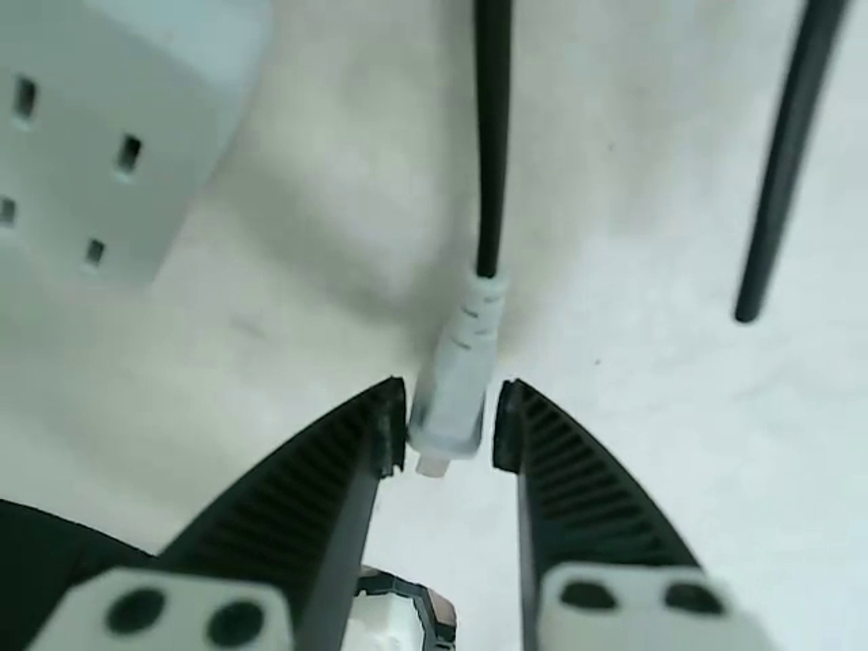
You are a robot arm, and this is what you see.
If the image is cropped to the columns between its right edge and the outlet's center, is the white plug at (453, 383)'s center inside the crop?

Yes

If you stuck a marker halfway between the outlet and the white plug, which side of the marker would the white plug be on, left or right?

Right

